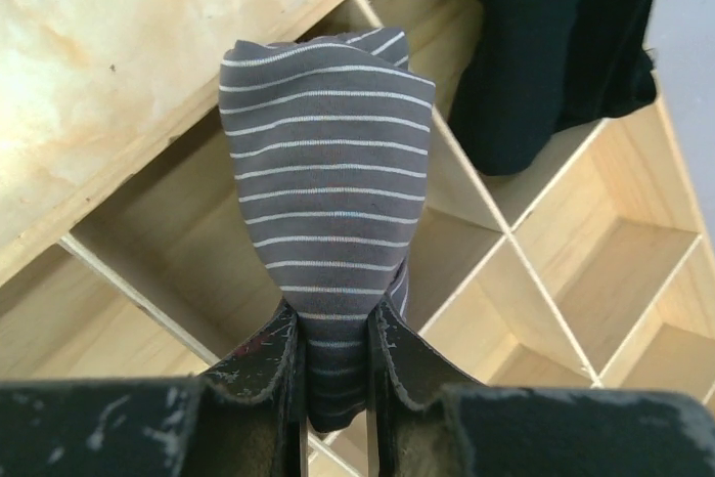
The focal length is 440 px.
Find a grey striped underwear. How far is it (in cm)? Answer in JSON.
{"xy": [325, 103], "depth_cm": 11.0}
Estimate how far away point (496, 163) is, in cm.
17.7
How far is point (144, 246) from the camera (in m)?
0.16
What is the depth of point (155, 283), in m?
0.15
